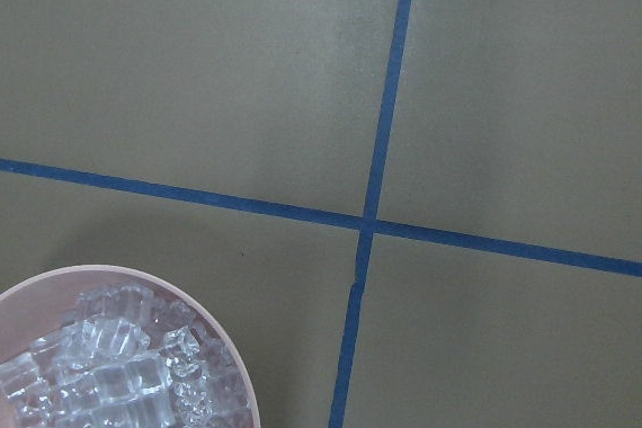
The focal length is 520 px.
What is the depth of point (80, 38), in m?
0.435
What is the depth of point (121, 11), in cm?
43.4
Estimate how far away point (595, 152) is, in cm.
38.3
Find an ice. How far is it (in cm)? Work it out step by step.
Pixel: (17, 373)
Endpoints: (10, 359), (24, 386)
Apparent size = √((24 − 10)² + (386 − 359)²) = 30 px
Real size ≈ 2.1 cm
Distance = focal length × real size / apparent size = 520 × 2.1 / 30 = 36.4 cm
